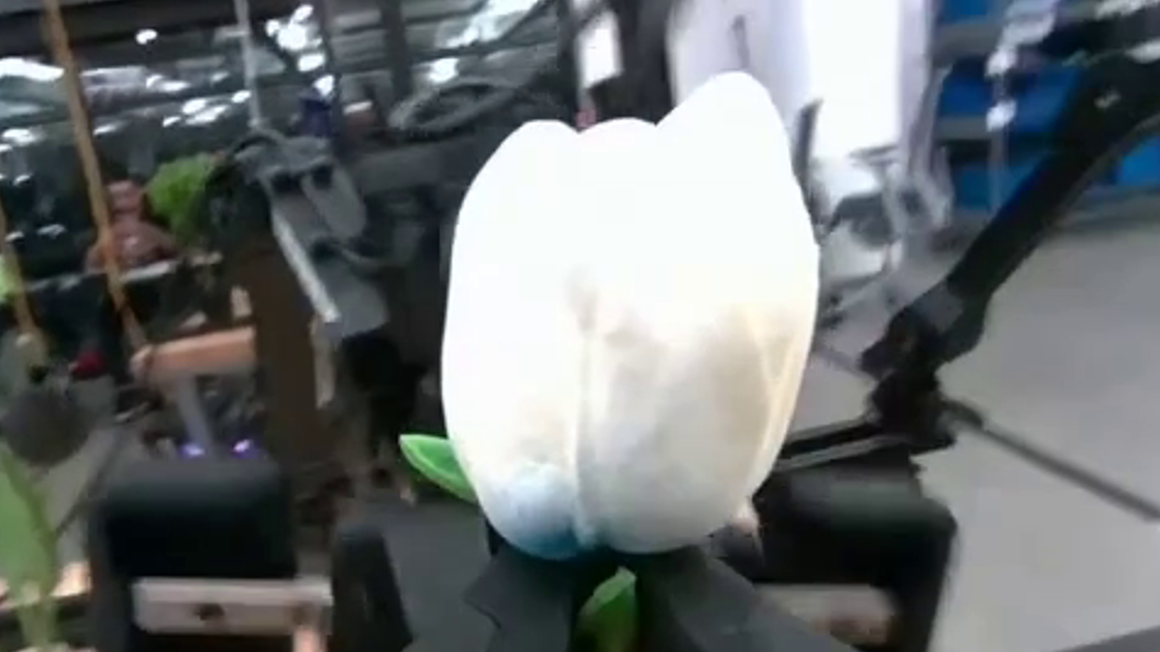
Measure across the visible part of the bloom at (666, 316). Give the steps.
Actual size ≈ 4.3 cm
Edges: (445, 316), (814, 316)
Apparent size = 814 - 445 = 369 px
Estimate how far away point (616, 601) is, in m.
0.086
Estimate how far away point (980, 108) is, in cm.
399.9
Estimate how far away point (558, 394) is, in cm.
8.3
